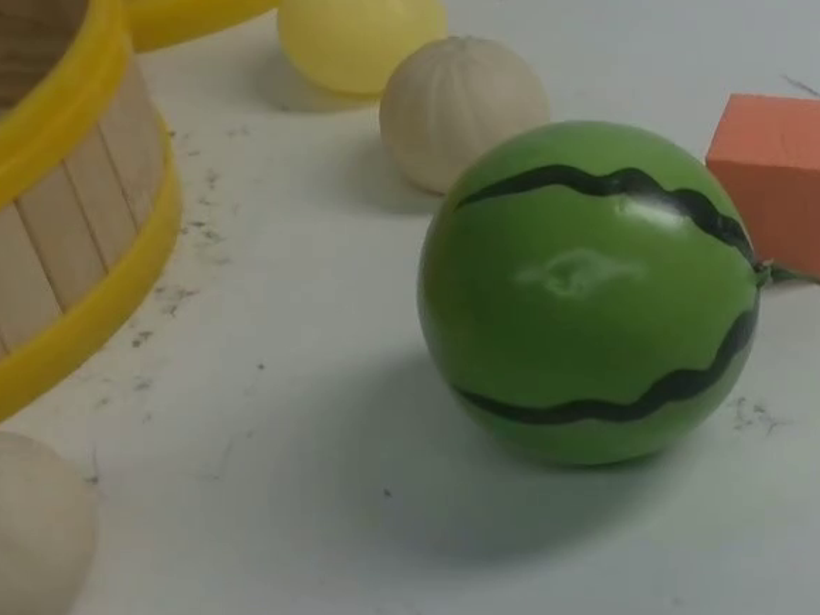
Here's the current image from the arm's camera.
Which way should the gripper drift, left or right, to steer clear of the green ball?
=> left
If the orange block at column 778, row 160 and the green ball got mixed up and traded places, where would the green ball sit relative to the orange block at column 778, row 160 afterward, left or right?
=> right
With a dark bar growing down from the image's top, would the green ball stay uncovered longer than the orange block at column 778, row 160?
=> yes
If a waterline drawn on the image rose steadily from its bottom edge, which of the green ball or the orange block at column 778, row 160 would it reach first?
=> the green ball
